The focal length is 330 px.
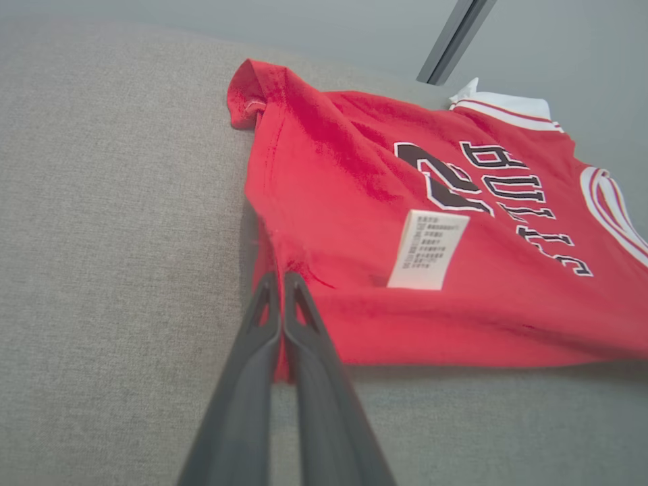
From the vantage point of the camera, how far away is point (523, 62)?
29.09 inches

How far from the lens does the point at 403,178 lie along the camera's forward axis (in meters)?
0.274

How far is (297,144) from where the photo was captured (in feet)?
0.904

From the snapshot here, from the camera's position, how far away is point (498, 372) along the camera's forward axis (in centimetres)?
23.6

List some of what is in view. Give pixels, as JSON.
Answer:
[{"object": "white care label", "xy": [427, 249]}]

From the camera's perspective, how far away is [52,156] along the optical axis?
0.218 meters

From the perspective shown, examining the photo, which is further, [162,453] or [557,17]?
[557,17]

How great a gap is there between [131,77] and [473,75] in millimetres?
713

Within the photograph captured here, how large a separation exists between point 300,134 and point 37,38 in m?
0.295

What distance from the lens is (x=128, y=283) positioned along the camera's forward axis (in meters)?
0.186

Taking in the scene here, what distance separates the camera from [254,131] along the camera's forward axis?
0.288 metres

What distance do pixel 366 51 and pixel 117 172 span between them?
2.017 feet

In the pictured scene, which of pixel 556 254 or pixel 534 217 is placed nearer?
pixel 556 254

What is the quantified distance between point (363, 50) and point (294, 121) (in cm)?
49.8

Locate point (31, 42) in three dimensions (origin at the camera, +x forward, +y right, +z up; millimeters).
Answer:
(295, -290, 202)

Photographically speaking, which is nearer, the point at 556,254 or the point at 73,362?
the point at 73,362

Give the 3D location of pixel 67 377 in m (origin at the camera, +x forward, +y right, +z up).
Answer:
(0.154, -0.134, -0.071)

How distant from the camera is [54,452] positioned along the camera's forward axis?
0.452 feet
